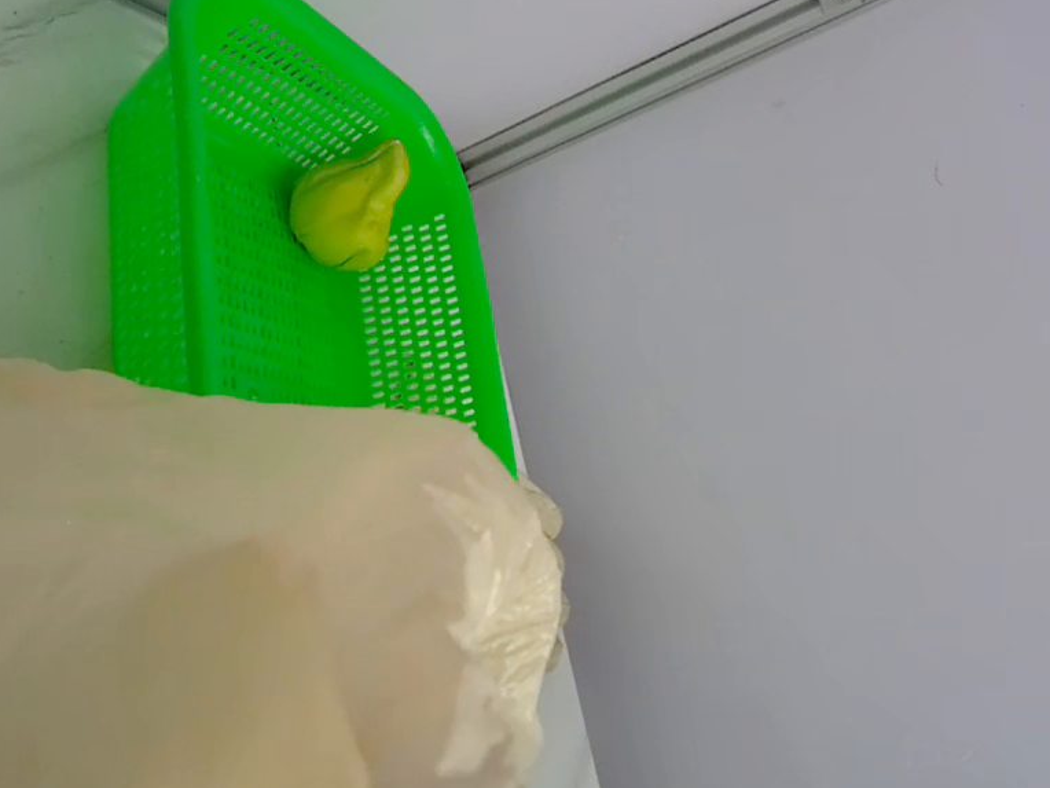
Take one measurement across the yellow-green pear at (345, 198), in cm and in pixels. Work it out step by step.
Physical size ≈ 6.4 cm
Opposite edges: (298, 184), (393, 213)
Apparent size = √((393 - 298)² + (213 - 184)²) = 99 px
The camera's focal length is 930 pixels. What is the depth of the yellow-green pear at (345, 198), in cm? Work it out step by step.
Depth = focal length · physical size / apparent size = 930 · 6.4 / 99 = 60.1 cm
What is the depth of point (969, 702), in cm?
71.0
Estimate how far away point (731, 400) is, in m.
0.811
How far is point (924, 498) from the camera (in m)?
0.734
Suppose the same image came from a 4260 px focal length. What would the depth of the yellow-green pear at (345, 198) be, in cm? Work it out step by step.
Depth = focal length · physical size / apparent size = 4260 · 6.4 / 99 = 275.4 cm
